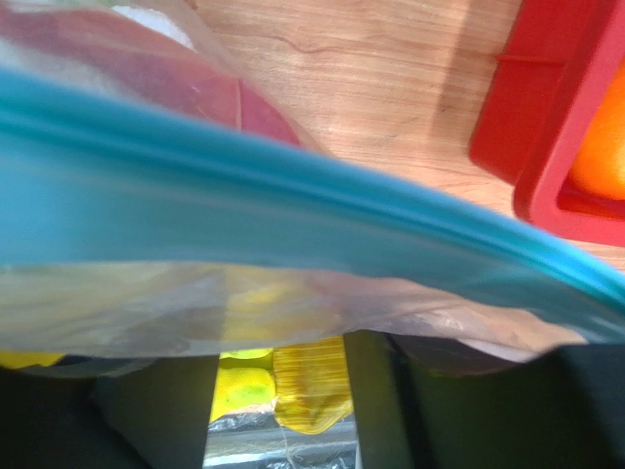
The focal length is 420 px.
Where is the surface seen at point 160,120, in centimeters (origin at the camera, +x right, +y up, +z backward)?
(-3.0, 2.2, -7.9)

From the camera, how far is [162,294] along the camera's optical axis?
98mm

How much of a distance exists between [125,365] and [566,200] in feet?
0.736

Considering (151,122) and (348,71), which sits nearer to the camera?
(151,122)

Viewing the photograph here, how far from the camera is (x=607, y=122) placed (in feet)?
0.697

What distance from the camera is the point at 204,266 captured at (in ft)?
0.317

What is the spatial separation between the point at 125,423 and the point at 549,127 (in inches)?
7.74

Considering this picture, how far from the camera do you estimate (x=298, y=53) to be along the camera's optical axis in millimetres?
215

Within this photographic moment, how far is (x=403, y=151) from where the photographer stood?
0.836ft

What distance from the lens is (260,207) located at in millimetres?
87

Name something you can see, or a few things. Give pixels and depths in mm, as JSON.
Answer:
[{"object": "strip", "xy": [264, 210], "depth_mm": 88}, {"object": "red tray", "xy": [547, 147], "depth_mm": 187}]

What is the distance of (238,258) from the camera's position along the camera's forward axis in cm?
9.6

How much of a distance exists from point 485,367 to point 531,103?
0.186 meters

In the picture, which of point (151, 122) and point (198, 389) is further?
point (198, 389)

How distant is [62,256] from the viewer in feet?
0.294

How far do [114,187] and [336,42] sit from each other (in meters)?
0.171

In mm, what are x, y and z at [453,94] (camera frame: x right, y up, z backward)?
(81, 81, -248)

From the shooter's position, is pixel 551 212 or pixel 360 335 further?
pixel 551 212
